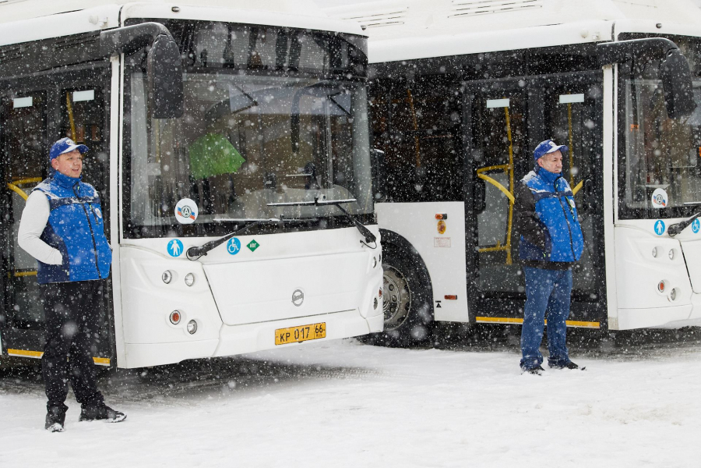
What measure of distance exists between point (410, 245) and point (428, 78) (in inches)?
66.8

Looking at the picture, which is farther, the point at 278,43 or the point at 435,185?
the point at 435,185

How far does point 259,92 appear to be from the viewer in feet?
28.8

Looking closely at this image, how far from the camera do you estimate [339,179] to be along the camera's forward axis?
9.31 metres

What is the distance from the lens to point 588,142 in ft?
33.0

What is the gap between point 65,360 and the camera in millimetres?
7828

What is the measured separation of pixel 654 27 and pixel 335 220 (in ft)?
11.4

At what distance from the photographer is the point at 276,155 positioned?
879cm

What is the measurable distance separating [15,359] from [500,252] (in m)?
4.98

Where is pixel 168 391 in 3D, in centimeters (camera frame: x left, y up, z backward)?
(154, -133, -939)

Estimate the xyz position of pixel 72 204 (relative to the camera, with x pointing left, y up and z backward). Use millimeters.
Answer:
(1923, 202, -7680)

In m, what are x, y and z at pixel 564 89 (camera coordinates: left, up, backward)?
(-1.98, 1.34, -10.30)

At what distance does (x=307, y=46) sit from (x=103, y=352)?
9.69ft

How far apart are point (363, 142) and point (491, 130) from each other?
5.72 ft

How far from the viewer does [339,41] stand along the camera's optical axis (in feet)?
30.9

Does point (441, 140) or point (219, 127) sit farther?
point (441, 140)

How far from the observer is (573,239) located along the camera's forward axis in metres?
9.33

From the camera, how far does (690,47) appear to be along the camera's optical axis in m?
10.4

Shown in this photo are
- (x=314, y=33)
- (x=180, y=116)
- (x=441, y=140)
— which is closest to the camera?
(x=180, y=116)

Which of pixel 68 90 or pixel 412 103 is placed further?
pixel 412 103

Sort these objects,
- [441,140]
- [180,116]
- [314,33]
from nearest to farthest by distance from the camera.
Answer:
[180,116] < [314,33] < [441,140]

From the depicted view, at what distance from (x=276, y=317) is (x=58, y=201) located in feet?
6.72

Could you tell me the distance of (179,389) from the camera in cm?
943
